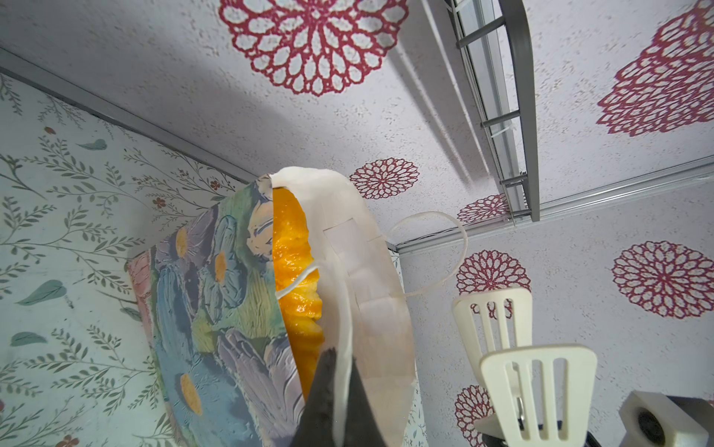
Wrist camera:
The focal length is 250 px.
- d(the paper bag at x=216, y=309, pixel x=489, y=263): 91.4 centimeters
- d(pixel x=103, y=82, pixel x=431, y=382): 110.6 centimeters
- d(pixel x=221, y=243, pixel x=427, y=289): 90.2 centimeters
